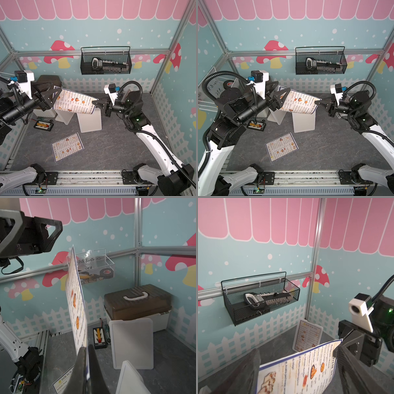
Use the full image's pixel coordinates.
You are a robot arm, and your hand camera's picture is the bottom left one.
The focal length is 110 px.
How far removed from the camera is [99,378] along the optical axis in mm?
65

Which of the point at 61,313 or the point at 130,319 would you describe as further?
the point at 61,313

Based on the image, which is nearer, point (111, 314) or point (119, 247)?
point (111, 314)

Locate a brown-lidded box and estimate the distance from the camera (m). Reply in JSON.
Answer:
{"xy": [136, 301], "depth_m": 0.595}

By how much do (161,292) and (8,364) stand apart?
92.1cm

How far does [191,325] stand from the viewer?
0.603 meters

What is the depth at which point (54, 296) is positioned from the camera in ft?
2.362

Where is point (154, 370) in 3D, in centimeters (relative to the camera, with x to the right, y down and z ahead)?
(23.7, 29.8, 51.0)

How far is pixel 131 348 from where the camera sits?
0.493 m

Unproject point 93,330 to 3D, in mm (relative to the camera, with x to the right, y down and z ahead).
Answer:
(-35, 209, 722)

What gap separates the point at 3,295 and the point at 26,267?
0.735ft

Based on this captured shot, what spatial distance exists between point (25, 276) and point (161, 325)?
0.832m

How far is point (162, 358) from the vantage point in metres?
0.553

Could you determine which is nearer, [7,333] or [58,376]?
[7,333]

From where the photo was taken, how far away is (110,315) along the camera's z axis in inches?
24.68

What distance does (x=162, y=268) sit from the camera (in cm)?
67.5

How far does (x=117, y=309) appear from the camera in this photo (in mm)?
564

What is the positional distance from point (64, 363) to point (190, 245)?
78.0 cm
